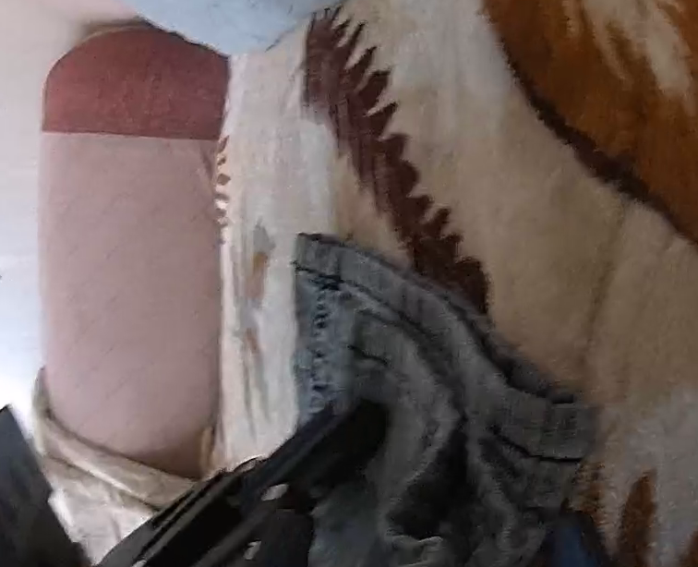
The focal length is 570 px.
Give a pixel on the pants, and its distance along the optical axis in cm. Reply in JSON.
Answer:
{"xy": [427, 425], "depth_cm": 15.7}

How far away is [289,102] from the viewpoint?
1.030 ft

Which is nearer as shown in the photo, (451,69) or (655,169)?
(655,169)

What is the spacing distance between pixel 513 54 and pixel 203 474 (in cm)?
54.0

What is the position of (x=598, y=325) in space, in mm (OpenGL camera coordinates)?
(54, -8, -114)

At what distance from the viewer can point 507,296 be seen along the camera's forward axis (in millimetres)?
143

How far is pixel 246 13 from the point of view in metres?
0.31

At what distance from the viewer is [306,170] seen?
28.5 centimetres

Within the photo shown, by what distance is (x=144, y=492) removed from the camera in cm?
53.4

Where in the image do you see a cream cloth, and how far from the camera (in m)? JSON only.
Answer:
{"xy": [94, 470], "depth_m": 0.552}

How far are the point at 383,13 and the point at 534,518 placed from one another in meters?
0.19

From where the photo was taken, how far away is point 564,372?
0.12 metres

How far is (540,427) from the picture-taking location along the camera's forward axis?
11.9 centimetres

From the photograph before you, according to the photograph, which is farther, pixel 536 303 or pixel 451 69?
pixel 451 69

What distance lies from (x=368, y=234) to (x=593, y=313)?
0.387 feet

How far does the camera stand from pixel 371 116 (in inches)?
8.66

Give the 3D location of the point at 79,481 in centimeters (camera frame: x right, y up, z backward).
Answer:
(-30.7, -20.5, -55.4)

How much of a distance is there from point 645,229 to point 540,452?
0.181 ft

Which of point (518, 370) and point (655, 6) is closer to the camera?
point (655, 6)
